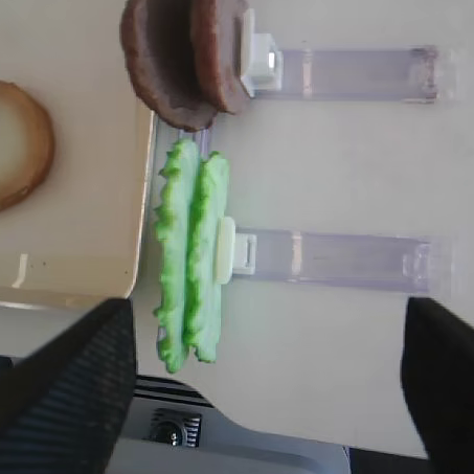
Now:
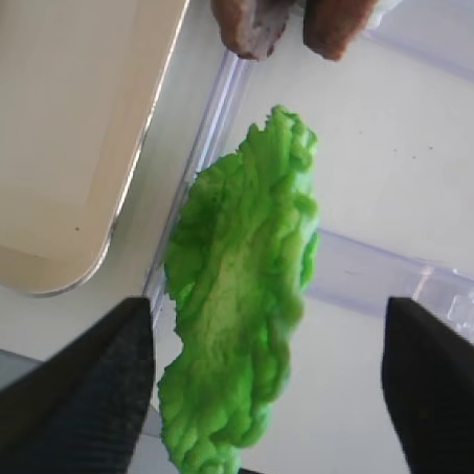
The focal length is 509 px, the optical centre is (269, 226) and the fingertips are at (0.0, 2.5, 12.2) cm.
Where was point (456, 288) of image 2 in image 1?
[403, 249]
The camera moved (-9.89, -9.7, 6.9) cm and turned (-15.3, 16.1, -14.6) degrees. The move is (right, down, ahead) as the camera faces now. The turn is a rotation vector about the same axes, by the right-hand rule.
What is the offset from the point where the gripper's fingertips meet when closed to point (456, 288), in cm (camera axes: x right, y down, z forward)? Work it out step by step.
In image 1: (403, 249)
Lens distortion: small
Without the rotation = (403, 249) rotated by (15.3, -16.1, 14.6) degrees = (266, 128)
Disparity in x = 266 - 456 = -190 px
Pixels from centre = 266 - 269 = -3 px
Depth = (focal length * move right - pixels from centre * move ahead) / disparity = (509 * (-9.89) - (-3) * 6.9) / (-190) = (-5034.01 - (-20.7)) / (-190) = -5013.31 / (-190) = 26.4 cm
Right of the camera = (x - centre x) * depth / focal length = (456 - 269) * 26.4 / 509 = 9.7 cm
Down from the camera = (y - centre y) * depth / focal length = (288 - 226) * 26.4 / 509 = 3.2 cm
Offset = (right, down, depth) - fingertips = (9.7, 3.2, 26.4) - (0.0, 2.5, 12.2) = (9.7, 0.7, 14.2) cm
Between the fingers? no
